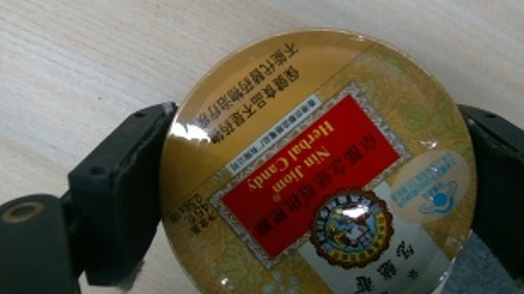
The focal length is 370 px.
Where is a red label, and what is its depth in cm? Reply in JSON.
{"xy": [337, 156], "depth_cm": 6.9}
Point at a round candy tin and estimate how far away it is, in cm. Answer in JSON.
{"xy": [320, 180], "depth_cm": 6.9}
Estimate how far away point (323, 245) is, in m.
0.070
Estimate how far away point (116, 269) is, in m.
0.067
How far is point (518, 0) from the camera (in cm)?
12.6
